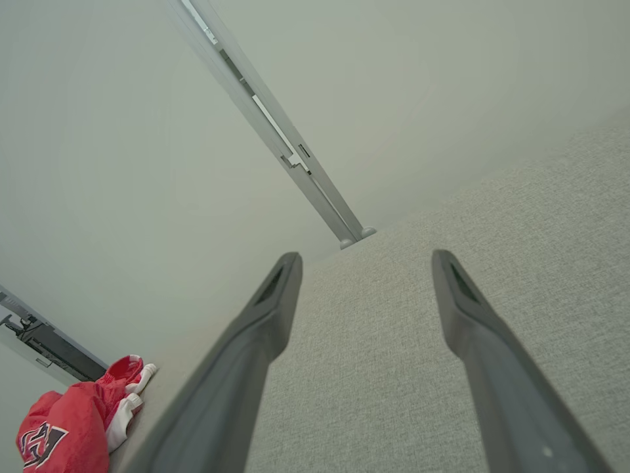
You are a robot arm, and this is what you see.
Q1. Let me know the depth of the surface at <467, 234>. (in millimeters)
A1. About 327 mm

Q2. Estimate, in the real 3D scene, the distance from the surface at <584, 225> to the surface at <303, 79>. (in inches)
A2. About 23.2 in

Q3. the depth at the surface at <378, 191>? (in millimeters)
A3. About 767 mm

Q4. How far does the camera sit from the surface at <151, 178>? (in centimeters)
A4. About 83.3 cm

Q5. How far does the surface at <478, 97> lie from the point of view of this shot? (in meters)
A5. About 0.634 m

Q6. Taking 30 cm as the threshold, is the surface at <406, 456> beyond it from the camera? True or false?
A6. False

